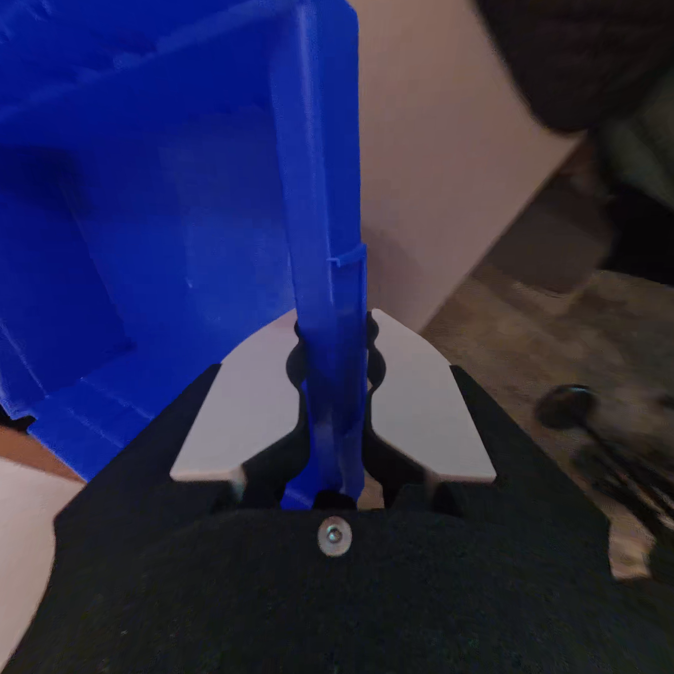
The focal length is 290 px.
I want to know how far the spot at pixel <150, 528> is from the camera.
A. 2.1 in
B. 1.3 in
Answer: A
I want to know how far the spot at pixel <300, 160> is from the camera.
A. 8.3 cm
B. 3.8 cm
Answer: A
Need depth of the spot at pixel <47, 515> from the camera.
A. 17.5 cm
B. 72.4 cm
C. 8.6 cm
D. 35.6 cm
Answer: D
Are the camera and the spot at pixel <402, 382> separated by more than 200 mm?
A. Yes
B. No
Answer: B
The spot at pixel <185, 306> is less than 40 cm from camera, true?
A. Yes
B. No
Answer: A
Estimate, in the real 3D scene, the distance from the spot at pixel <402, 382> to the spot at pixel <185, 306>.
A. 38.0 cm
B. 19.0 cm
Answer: B
